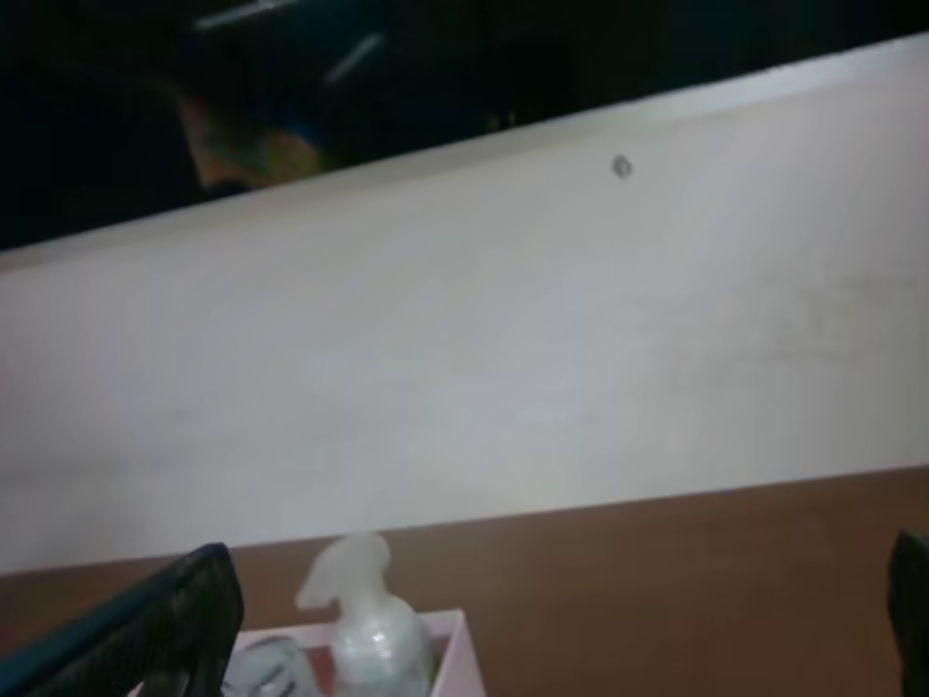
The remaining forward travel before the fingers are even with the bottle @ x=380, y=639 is 0.14 m.
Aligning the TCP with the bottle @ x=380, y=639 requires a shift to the left.
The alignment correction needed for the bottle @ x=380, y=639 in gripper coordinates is 0.08 m to the left and 0.18 m down.
